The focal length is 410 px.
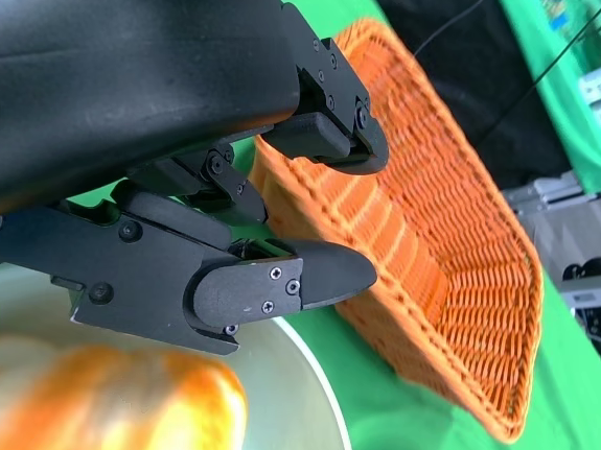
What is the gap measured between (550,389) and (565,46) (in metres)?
0.568

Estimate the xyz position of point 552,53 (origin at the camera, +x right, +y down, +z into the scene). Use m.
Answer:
(0.424, -0.288, 0.671)

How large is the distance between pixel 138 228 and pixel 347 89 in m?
0.075

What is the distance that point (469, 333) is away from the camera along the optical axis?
0.361m

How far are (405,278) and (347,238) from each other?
0.534 feet

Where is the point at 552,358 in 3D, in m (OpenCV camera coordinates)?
(0.333, 0.177, 0.531)

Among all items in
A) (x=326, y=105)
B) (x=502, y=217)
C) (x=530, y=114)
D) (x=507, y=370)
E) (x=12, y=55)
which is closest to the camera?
(x=12, y=55)

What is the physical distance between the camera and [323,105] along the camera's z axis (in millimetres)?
115

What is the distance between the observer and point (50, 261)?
7.5 cm

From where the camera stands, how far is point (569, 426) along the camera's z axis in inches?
20.17

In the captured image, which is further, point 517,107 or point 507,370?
point 517,107

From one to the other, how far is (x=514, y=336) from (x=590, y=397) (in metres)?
0.361

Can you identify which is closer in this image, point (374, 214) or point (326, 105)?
point (326, 105)

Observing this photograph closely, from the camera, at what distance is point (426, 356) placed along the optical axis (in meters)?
0.248

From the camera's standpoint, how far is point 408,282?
0.372 meters

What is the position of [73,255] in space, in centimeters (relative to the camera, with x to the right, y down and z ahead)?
(-4.3, 0.6, 7.8)

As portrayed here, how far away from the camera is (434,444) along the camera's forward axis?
1.157 feet

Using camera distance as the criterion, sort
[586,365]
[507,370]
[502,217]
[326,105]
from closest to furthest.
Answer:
[326,105]
[507,370]
[502,217]
[586,365]

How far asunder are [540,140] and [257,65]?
0.830m

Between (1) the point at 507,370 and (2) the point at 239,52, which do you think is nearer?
(2) the point at 239,52

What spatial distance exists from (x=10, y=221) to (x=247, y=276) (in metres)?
0.048

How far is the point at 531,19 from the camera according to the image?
655 mm

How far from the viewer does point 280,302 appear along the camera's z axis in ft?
0.345
